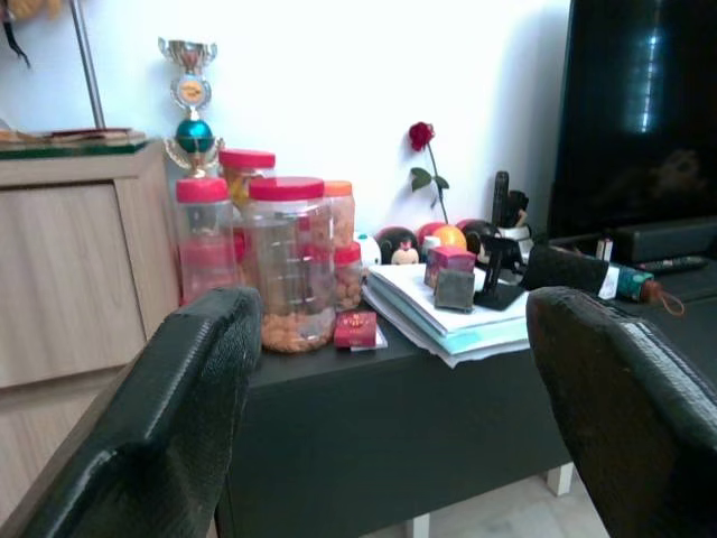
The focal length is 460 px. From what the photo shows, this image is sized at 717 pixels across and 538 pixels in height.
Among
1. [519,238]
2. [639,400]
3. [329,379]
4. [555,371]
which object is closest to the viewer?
[639,400]

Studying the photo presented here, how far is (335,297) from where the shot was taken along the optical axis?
73.2 centimetres

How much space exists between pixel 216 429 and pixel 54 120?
882 millimetres

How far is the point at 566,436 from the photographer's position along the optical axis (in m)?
0.087

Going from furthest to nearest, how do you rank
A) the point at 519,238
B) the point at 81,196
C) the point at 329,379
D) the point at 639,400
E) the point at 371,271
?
the point at 519,238 > the point at 371,271 > the point at 329,379 > the point at 81,196 > the point at 639,400

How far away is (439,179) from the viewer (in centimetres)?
102.0

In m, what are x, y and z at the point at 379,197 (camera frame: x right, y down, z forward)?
(0.041, -0.146, 1.003)

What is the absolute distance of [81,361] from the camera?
1.179 feet

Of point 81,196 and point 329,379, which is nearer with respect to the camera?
point 81,196

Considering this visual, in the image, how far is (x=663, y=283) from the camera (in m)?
0.924

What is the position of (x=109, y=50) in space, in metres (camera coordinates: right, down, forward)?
(-0.422, -0.358, 0.763)

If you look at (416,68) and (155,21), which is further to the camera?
(416,68)

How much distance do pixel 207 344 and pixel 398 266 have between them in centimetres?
81.0

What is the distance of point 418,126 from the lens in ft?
3.215

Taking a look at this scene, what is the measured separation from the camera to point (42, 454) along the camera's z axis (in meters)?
0.369

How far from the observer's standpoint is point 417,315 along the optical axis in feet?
2.332

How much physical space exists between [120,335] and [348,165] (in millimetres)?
677

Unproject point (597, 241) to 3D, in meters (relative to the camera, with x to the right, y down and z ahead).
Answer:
(0.540, -0.051, 1.028)

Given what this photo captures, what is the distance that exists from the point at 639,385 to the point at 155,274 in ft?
1.195

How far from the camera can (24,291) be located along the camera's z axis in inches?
13.08

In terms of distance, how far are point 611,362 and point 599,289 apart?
79.7 centimetres

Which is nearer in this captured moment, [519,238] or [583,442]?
[583,442]

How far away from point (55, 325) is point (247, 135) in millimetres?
608
